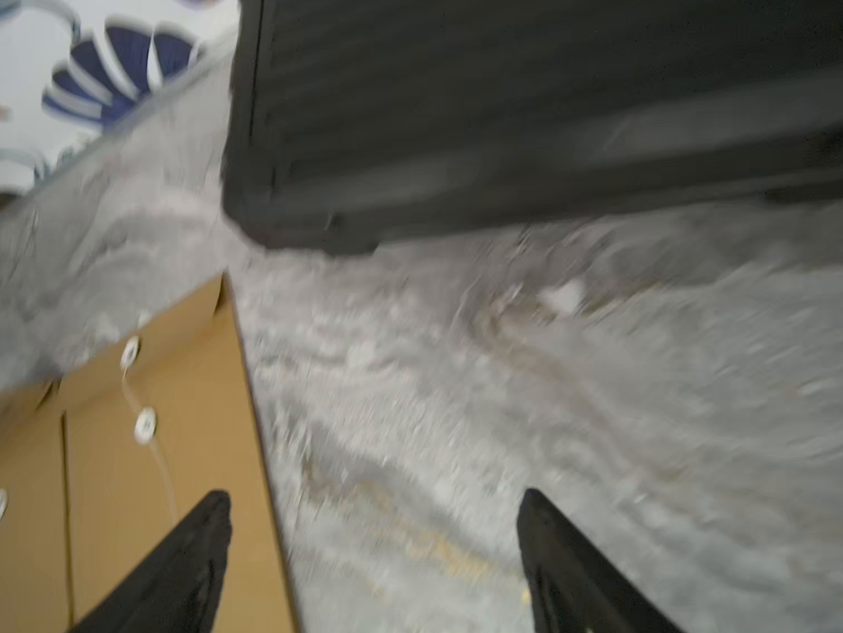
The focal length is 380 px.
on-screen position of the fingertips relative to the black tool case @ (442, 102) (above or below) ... Below
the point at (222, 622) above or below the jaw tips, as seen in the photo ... Below
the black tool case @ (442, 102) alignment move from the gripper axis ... Right 3.1 centimeters, then up 8.6 centimeters
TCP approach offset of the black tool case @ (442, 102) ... 14.3 centimeters
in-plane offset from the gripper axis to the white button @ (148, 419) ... Left 20.9 centimeters, then down 15.5 centimeters
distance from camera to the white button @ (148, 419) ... 34.1 centimeters
